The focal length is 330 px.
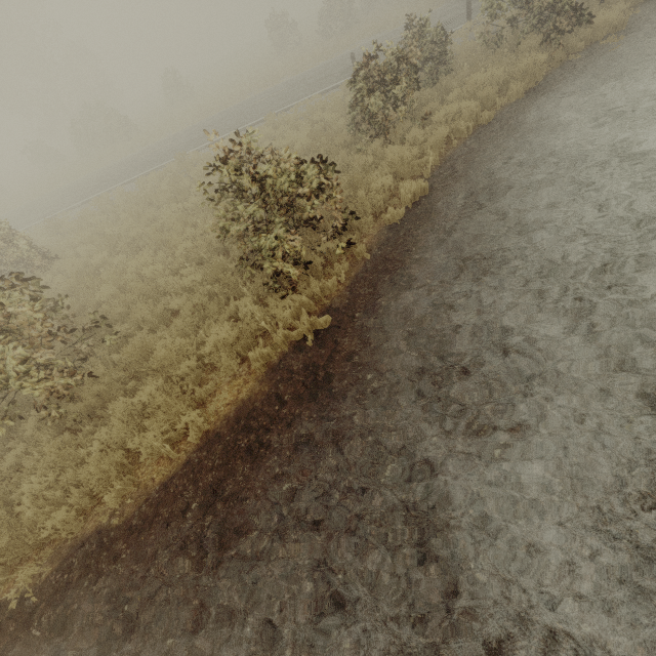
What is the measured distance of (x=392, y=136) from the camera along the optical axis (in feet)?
29.7

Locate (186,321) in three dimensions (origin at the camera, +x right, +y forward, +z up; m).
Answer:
(-2.69, 6.21, 0.13)

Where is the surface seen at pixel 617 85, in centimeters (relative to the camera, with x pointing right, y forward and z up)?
(666, 755, 558)

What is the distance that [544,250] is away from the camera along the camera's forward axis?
5070 mm

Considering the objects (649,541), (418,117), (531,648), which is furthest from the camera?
(418,117)

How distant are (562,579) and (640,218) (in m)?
5.09

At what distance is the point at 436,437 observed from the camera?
377 centimetres

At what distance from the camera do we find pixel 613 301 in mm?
4172

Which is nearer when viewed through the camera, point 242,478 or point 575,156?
point 242,478

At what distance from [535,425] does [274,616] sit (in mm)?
3275

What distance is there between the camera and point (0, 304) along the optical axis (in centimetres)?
530

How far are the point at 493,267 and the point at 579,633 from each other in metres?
4.30

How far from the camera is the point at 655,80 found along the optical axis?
23.6ft

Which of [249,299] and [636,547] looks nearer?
[636,547]

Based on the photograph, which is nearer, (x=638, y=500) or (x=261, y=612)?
(x=638, y=500)

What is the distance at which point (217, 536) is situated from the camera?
3830mm

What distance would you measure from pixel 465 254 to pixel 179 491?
562 centimetres

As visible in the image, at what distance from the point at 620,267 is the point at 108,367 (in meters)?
8.58

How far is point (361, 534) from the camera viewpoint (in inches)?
133

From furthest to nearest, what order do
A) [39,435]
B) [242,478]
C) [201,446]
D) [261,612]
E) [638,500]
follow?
[39,435] > [201,446] > [242,478] > [261,612] > [638,500]

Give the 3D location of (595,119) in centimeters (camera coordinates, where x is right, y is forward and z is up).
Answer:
(567, 696, 443)

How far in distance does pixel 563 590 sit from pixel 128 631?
4271 mm
